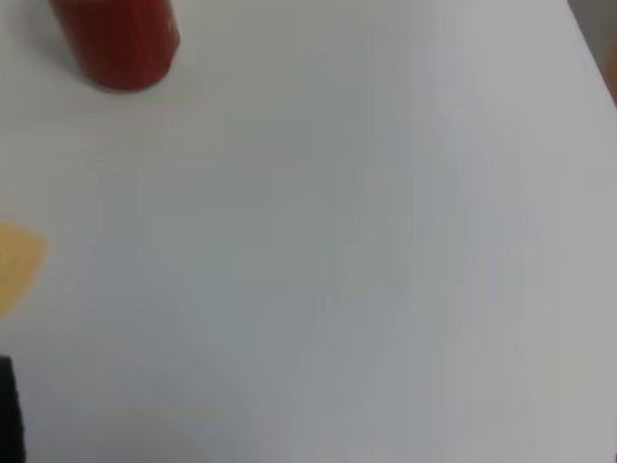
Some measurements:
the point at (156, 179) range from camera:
436 millimetres
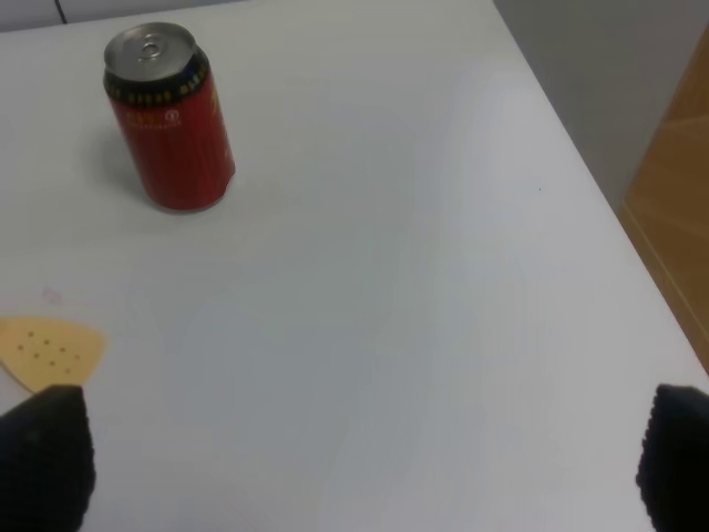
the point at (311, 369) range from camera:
409 millimetres
